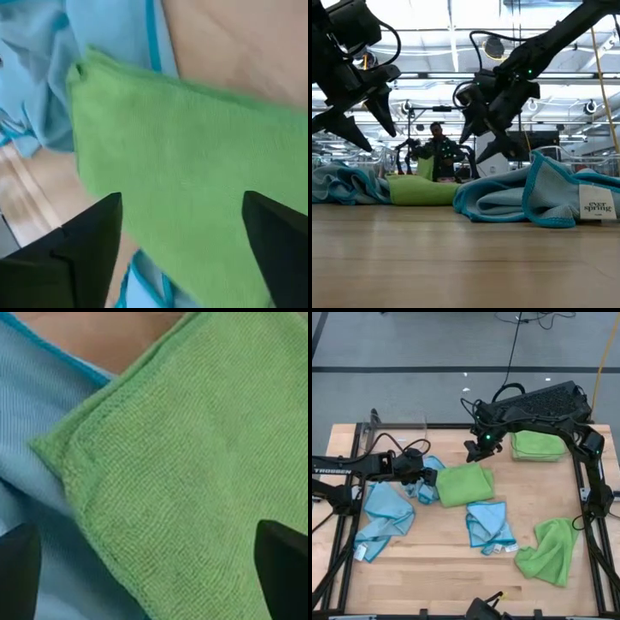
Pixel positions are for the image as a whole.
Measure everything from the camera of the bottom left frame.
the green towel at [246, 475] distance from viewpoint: 9 inches
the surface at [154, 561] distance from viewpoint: 7 inches
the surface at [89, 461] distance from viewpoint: 7 inches
